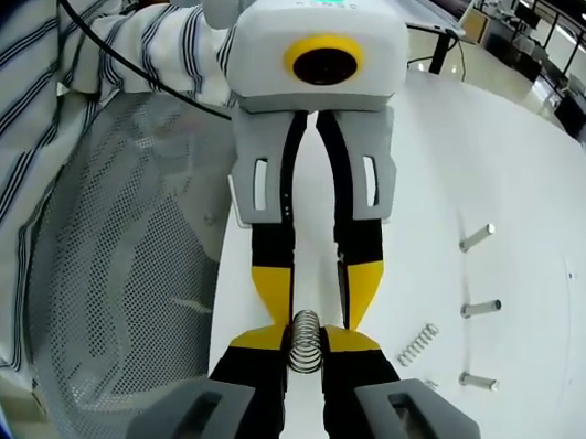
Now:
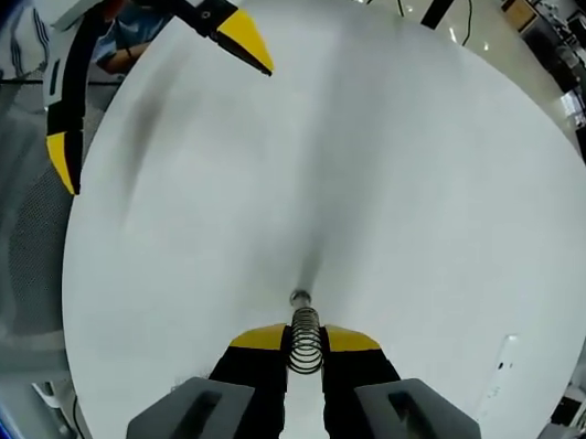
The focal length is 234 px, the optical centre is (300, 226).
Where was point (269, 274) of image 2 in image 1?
[443, 233]
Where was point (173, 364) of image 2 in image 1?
[393, 334]
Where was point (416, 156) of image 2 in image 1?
[477, 158]
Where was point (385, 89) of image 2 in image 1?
[446, 125]
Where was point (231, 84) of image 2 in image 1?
hidden
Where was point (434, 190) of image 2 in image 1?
[492, 174]
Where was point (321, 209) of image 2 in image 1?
[451, 192]
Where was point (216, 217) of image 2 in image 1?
[400, 206]
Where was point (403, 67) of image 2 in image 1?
[447, 109]
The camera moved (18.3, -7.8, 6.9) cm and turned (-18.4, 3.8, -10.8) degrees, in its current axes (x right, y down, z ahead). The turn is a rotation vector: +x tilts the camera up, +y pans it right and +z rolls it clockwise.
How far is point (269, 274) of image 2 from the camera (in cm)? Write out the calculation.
Same point in image 1: (443, 233)
Lens distortion: too large to triangulate
Depth ≈ 18.3 cm
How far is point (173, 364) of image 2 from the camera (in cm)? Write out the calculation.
Same point in image 1: (393, 334)
Lens distortion: too large to triangulate
Depth ≈ 16.8 cm
